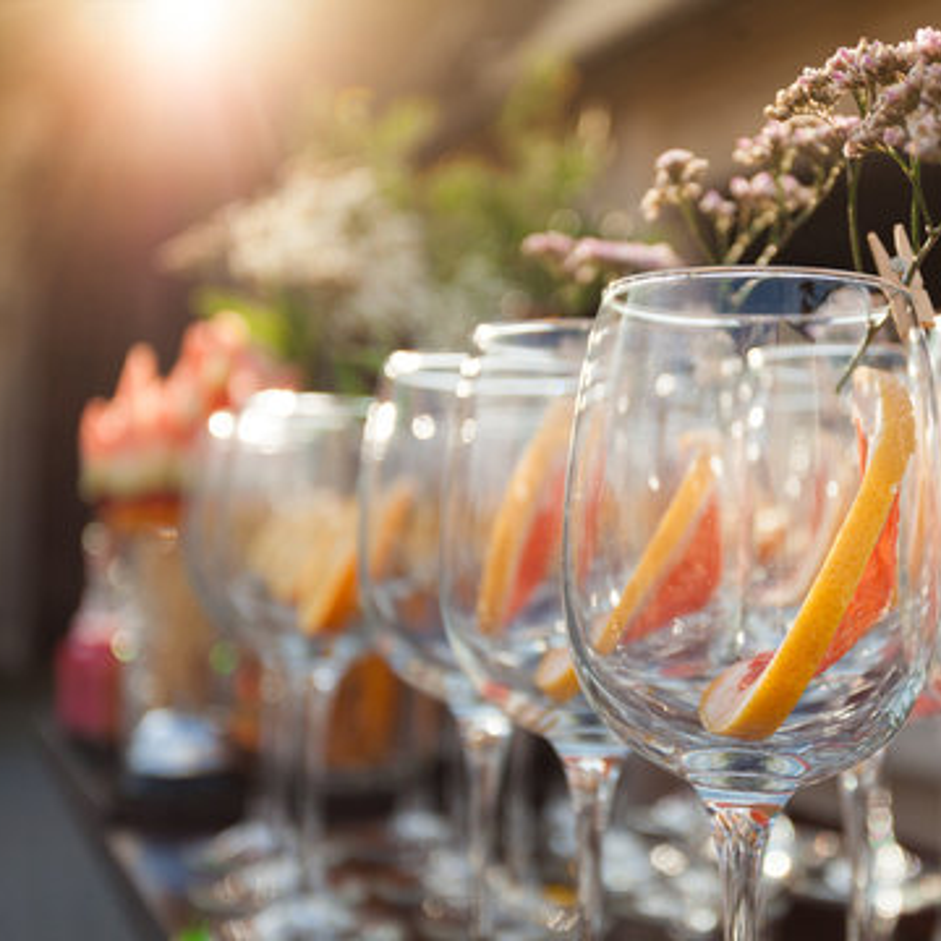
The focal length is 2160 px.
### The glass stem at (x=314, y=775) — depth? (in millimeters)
897

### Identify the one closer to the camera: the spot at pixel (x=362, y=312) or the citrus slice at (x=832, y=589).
citrus slice at (x=832, y=589)

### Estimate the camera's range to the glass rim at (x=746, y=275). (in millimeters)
458

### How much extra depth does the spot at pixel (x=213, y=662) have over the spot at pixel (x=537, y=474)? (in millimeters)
669

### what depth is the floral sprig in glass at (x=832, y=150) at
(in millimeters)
482

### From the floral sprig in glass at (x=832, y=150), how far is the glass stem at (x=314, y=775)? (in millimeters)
496

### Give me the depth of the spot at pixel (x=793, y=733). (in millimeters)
445

